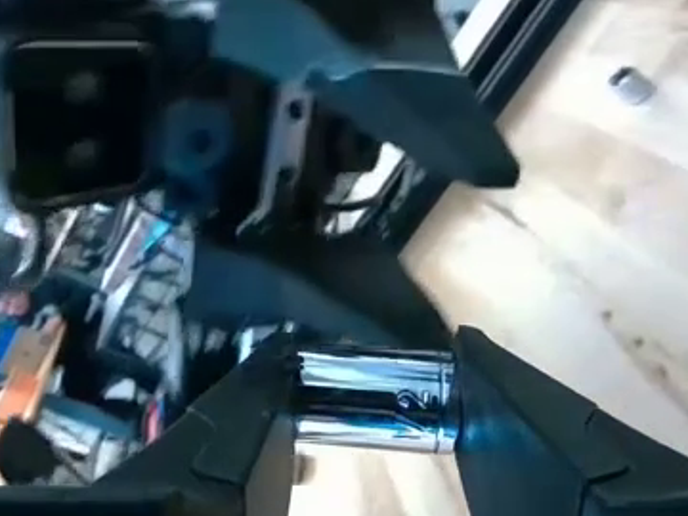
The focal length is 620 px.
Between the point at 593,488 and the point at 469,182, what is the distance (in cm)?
6.2

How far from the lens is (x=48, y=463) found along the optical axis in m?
0.368

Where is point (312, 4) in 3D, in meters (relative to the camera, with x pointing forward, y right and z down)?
(0.136, -0.007, -0.056)

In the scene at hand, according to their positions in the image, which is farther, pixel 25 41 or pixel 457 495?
pixel 457 495

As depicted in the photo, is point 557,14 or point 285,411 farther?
point 557,14

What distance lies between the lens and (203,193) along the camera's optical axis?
0.180 metres

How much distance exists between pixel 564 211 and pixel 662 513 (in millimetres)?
375

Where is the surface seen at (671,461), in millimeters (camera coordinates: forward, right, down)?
(64, 34, 21)

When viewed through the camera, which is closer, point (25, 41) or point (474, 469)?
point (474, 469)

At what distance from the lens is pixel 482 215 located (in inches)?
18.94

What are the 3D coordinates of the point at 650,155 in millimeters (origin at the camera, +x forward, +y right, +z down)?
(363, 178, -60)

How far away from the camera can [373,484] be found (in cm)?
44.3

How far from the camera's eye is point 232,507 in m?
0.054

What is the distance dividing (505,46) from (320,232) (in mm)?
427

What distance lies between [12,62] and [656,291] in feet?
0.989

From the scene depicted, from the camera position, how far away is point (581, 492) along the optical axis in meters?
0.061

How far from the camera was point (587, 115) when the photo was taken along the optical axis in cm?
42.8

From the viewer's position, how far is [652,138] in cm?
36.8

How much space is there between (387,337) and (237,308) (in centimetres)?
5.2

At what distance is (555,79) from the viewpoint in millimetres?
480

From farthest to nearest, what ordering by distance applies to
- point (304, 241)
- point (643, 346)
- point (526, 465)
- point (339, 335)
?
point (643, 346) → point (304, 241) → point (339, 335) → point (526, 465)

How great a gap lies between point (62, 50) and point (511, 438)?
0.456ft

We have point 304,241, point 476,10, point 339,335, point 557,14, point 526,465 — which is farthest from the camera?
point 476,10
